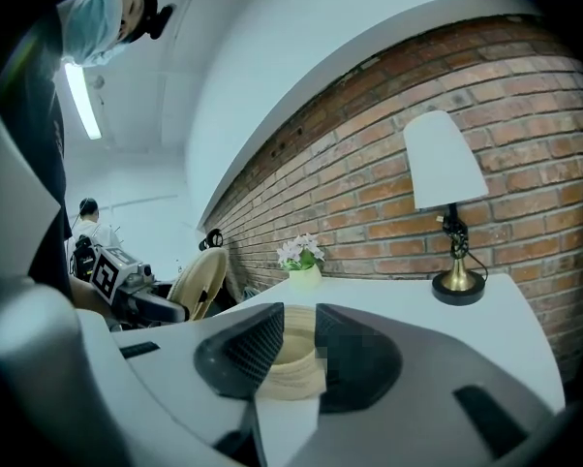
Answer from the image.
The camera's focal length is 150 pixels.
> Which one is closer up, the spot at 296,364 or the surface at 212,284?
Going with the spot at 296,364.
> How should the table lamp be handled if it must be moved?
Grip the base and keep it upright.
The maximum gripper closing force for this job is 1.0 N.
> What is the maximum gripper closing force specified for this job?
1.0 N
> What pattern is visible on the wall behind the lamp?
The wall shows a pattern of reddish-brown bricks separated by grey mortar lines.
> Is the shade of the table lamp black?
No, the lampshade is white.
